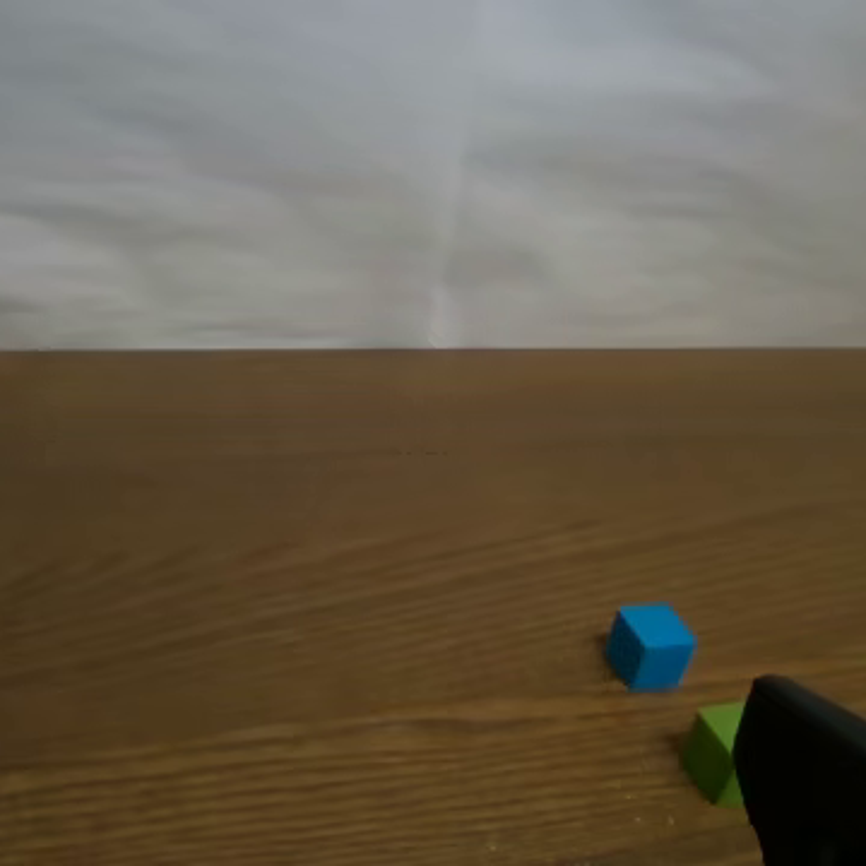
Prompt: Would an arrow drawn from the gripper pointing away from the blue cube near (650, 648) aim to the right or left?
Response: left

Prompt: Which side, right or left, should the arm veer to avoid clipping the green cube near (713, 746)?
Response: left

